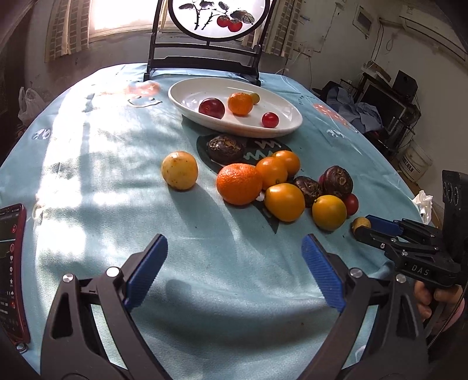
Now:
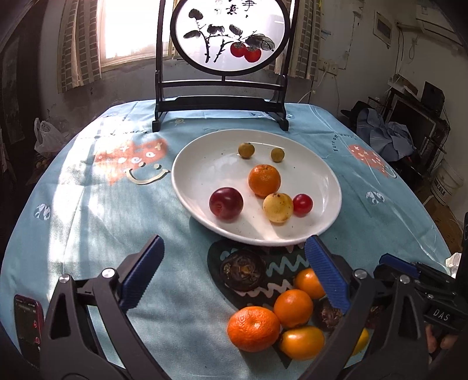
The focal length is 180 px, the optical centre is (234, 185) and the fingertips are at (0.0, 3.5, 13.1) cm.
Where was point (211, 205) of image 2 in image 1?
[200, 108]
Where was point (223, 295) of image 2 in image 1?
[209, 168]
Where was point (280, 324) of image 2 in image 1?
[261, 180]
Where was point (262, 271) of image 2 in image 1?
[242, 148]
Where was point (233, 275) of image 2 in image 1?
[219, 145]
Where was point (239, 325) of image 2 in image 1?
[227, 171]
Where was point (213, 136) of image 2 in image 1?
[199, 79]
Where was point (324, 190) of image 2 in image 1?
[288, 114]
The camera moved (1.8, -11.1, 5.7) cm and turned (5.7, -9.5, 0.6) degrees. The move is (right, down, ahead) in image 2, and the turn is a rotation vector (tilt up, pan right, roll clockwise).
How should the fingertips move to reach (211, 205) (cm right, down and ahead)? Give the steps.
In image 1: (200, 108)
Lens distortion: too large to triangulate
Estimated depth: about 20.7 cm
Right of the camera = (x - centre x) * depth / focal length = (211 - 234) * 20.7 / 180 = -2.6 cm
Down from the camera = (y - centre y) * depth / focal length = (205 - 185) * 20.7 / 180 = 2.3 cm
From the fingertips = (right, down, depth) - fingertips = (-2.6, 2.3, 20.7) - (0.0, 3.5, 13.1) = (-2.6, -1.2, 7.6) cm
Between the fingers? no
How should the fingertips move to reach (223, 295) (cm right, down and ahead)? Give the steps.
In image 1: (209, 168)
Lens distortion: too large to triangulate
Estimated depth: about 15.8 cm
Right of the camera: about -1.1 cm
Down from the camera: about 11.2 cm
From the fingertips = (right, down, depth) - fingertips = (-1.1, 11.2, 15.8) - (0.0, 3.5, 13.1) = (-1.1, 7.7, 2.7) cm
Between the fingers? no
